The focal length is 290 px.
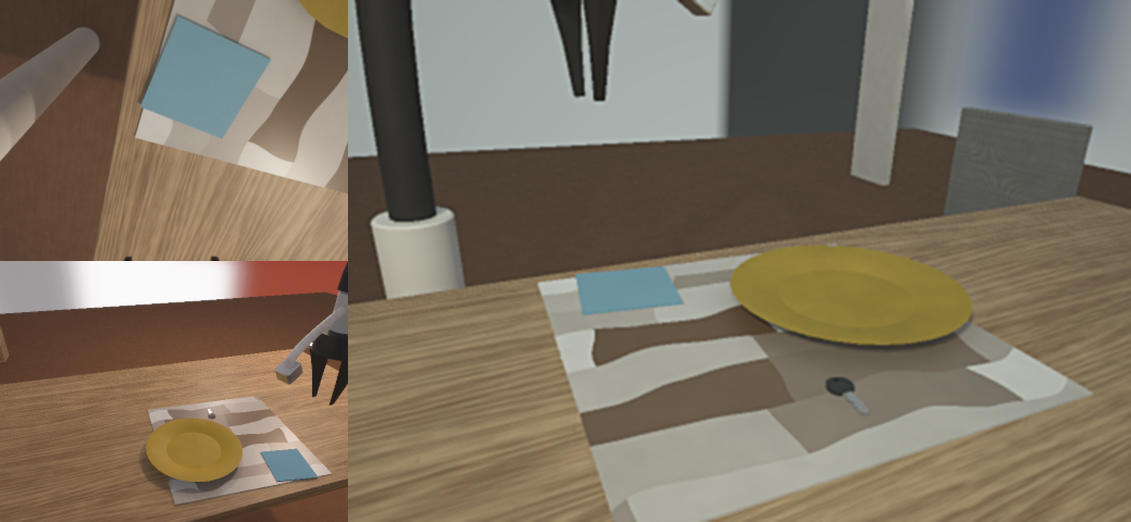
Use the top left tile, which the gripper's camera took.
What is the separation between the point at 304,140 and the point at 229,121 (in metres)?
0.087

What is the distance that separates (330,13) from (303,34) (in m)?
0.027

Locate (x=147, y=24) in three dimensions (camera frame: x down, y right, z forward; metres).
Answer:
(-0.094, -0.023, 0.253)

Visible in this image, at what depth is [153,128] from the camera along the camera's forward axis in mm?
304

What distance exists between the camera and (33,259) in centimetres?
145.5

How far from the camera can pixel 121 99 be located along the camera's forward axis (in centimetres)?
29.0

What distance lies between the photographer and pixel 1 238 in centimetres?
137.5

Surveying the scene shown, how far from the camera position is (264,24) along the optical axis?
251 mm

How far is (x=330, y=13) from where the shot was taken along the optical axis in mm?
233

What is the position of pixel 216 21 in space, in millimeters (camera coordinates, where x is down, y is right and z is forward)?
(-95, 37, 249)

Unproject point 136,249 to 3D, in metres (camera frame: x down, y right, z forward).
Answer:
(0.169, -0.054, 0.405)

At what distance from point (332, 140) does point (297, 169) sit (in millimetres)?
50

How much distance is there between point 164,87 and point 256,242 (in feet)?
0.860

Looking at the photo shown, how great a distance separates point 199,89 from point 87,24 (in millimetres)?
728

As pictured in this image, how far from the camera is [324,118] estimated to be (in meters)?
0.298

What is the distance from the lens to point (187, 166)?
33.2 centimetres

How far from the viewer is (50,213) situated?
4.227ft
